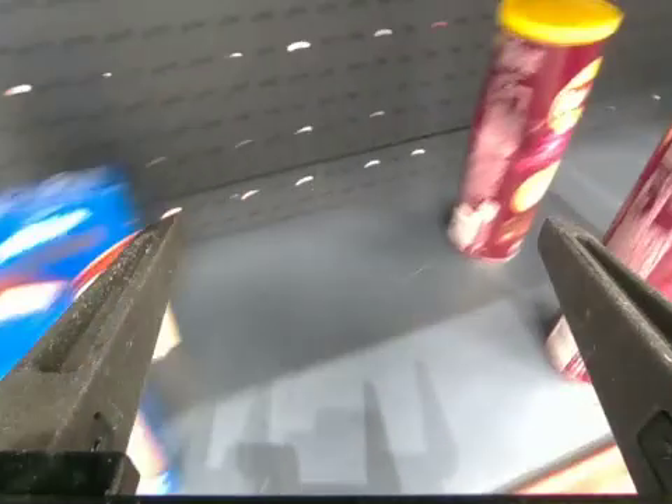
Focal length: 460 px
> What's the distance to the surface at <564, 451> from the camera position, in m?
about 0.297m
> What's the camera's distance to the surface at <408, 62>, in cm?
about 40.6cm
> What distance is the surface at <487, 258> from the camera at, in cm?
about 41.1cm
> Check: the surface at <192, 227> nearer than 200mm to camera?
nope
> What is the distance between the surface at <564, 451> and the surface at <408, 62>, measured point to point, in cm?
about 32.9cm
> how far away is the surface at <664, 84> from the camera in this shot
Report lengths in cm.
about 59.5cm
